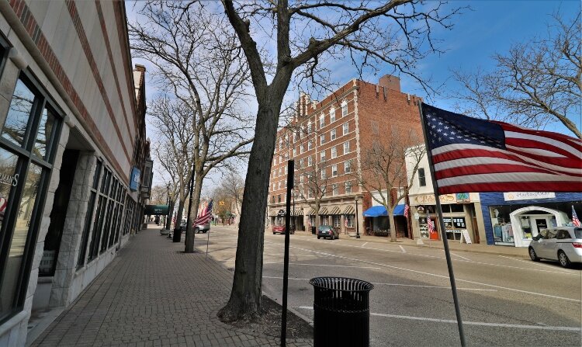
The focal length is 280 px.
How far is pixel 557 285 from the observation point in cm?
870

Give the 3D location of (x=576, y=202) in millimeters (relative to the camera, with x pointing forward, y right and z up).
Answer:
(18266, 18540, -1912)

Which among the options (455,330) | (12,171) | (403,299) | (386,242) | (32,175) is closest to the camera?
(12,171)

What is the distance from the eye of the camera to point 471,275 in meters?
10.3

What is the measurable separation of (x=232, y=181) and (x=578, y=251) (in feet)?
196

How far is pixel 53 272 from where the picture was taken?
5.89m

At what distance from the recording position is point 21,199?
11.1ft

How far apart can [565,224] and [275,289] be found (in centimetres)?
2095

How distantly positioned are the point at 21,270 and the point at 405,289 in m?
8.29

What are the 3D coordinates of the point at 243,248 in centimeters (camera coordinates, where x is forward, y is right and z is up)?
(525, -89, -140)

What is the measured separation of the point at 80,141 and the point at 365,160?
89.2 feet

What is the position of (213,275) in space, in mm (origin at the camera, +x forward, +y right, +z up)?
(9250, -2561, -3363)

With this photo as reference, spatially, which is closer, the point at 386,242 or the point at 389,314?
the point at 389,314

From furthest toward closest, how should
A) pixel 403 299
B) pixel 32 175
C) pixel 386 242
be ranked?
pixel 386 242 > pixel 403 299 > pixel 32 175

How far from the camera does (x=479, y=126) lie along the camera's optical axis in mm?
3939

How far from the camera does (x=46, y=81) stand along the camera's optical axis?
141 inches

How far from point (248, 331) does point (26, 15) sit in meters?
4.93

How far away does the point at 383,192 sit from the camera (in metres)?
33.1

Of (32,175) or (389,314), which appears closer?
(32,175)

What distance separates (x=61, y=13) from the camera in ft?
12.5

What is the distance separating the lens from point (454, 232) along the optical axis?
25672 millimetres

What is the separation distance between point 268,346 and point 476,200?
992 inches

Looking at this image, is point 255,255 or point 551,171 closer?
point 551,171
